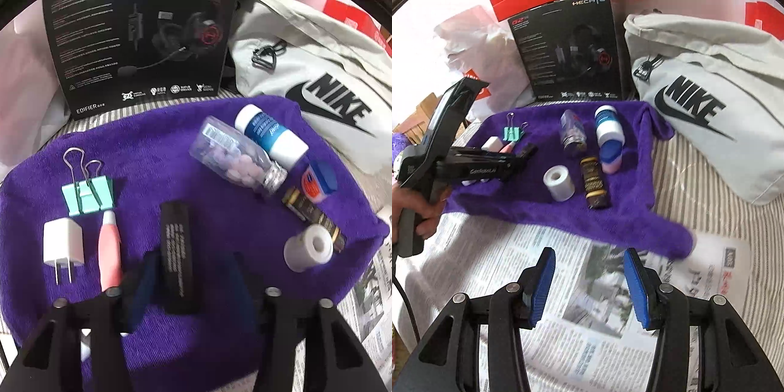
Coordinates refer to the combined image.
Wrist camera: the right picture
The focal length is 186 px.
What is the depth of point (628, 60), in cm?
25.8
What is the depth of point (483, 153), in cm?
22.4
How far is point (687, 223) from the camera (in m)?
0.18
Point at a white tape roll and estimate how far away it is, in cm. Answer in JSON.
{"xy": [558, 183], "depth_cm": 19.5}
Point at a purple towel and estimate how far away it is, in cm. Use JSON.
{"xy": [628, 217], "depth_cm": 15.6}
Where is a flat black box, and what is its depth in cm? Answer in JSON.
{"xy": [528, 150], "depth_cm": 26.5}
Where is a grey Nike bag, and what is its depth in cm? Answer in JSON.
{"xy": [730, 100], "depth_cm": 13.0}
